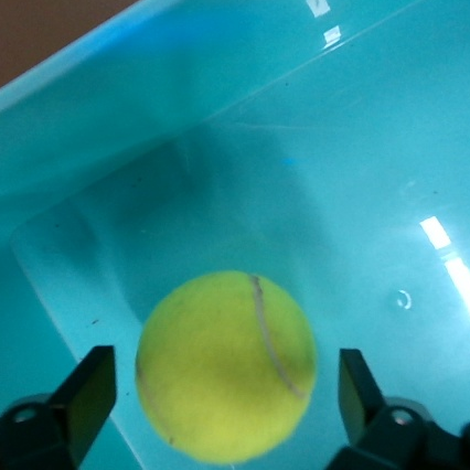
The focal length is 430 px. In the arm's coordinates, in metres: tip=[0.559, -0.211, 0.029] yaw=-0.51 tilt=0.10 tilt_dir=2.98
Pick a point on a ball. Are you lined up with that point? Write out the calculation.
Ball: at (225, 364)
Spot straight below the gripper: (230, 362)
Gap right in the image ≈ 0.003 m
Gap up in the image ≈ 0.013 m
Image right, in the arm's axes = (cos(yaw), sin(yaw)) = (cos(-0.51), sin(-0.51)) = (0.873, -0.488)
Image up, in the arm's axes = (-sin(yaw), cos(yaw)) = (0.488, 0.873)
Move = gap right × image right + gap up × image up = 0.003 × (0.873, -0.488) + 0.013 × (0.488, 0.873) = (0.009, 0.010) m
New position = tip + move = (0.559, -0.211) + (0.009, 0.010) = (0.568, -0.201) m
Length of the move = √(0.009² + 0.010²) = 0.013 m
Lined up (within 0.02 m)? 0.013 < 0.02, so yes
